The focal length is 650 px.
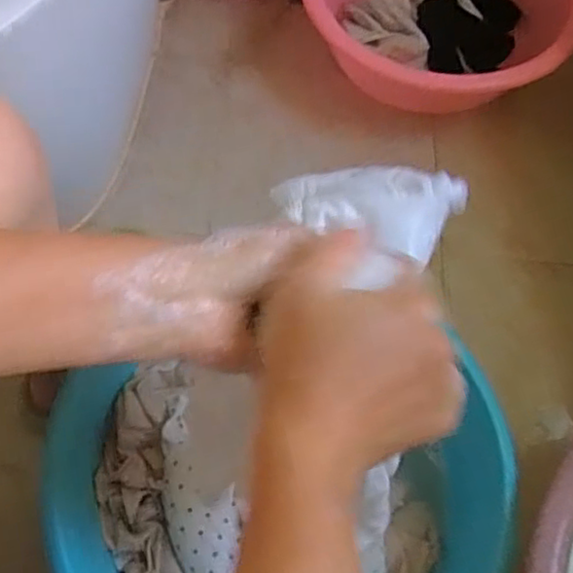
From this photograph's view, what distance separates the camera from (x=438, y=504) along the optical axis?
0.647 meters

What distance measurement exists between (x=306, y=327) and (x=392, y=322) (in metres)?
0.038

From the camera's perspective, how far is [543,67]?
0.838 meters

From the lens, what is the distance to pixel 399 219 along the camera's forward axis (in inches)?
14.31

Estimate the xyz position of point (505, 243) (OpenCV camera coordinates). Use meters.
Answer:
(0.276, -0.055, 0.839)

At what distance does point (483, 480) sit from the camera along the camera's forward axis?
0.613m

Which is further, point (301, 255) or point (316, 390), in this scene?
point (301, 255)

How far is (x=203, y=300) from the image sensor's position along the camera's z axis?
29.4 cm

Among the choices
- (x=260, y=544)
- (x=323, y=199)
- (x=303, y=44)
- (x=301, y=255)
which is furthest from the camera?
(x=303, y=44)

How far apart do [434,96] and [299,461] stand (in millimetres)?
677

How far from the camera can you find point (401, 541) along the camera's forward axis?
0.655 meters

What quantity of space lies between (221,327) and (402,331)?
82 mm

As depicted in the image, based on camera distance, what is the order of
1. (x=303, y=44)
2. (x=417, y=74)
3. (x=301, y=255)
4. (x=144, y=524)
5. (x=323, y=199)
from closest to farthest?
1. (x=301, y=255)
2. (x=323, y=199)
3. (x=144, y=524)
4. (x=417, y=74)
5. (x=303, y=44)

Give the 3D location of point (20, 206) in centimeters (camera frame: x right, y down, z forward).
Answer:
(-12.7, -3.8, 30.0)

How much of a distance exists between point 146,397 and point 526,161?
1.909 ft

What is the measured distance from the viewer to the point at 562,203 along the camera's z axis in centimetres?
86.8

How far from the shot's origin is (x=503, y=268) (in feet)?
2.719

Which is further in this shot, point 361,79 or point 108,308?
point 361,79

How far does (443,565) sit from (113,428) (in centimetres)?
33.0

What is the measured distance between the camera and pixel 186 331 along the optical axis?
29.3 centimetres

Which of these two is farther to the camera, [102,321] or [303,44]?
[303,44]

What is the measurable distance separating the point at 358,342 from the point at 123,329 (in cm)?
10.1

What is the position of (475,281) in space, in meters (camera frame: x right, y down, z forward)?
(0.231, -0.007, 0.817)
